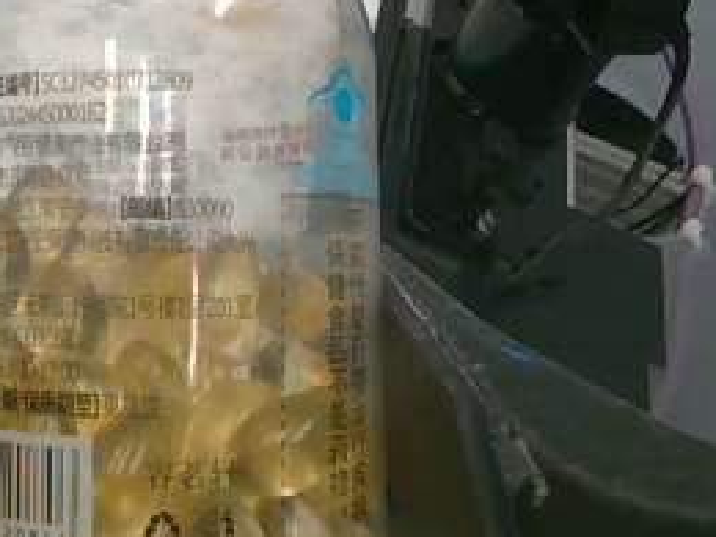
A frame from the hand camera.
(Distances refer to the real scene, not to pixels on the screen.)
As the crow flies, pixel (301, 199) to pixel (147, 480) is 30 mm.
Of pixel (585, 70) and pixel (309, 304), the one in front from the camera's view is pixel (309, 304).
From the lens, pixel (323, 480) is about 106 mm away.
